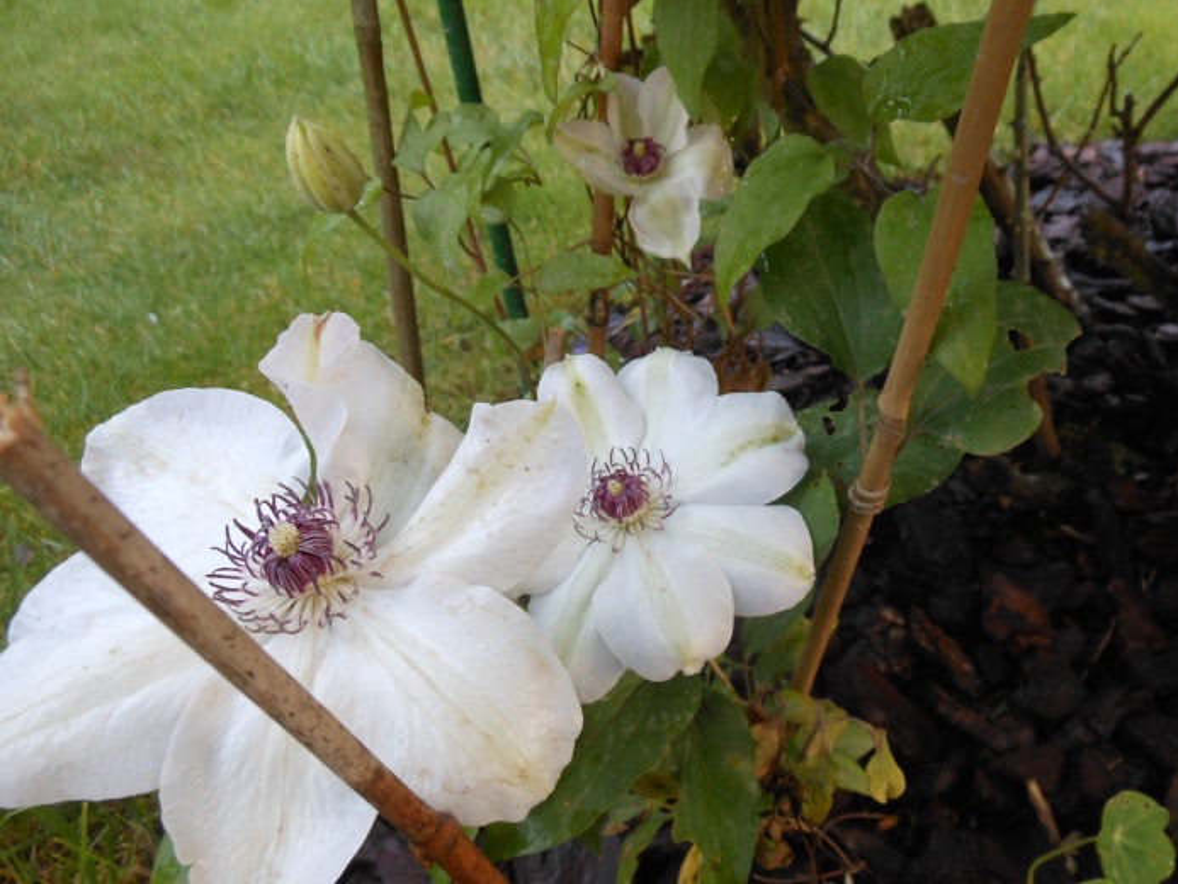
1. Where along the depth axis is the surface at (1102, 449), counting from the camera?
around 762 mm
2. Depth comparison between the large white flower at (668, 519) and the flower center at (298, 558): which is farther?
the large white flower
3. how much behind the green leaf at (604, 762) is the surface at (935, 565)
around 303 mm
